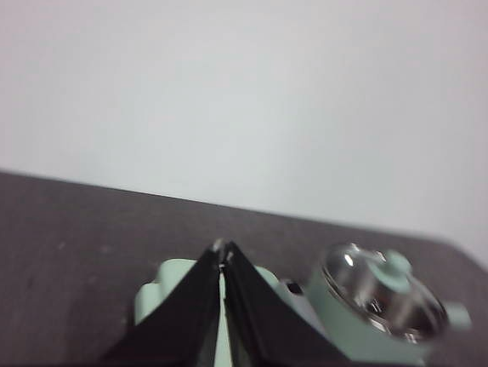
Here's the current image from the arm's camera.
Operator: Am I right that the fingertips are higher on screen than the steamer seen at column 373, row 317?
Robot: Yes.
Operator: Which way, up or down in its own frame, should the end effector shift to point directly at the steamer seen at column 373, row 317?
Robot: Down.
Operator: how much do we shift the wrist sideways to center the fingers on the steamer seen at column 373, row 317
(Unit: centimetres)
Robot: Right by 16 centimetres.
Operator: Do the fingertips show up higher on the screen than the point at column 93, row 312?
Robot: Yes.
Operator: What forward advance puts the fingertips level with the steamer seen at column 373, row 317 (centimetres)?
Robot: 22 centimetres.
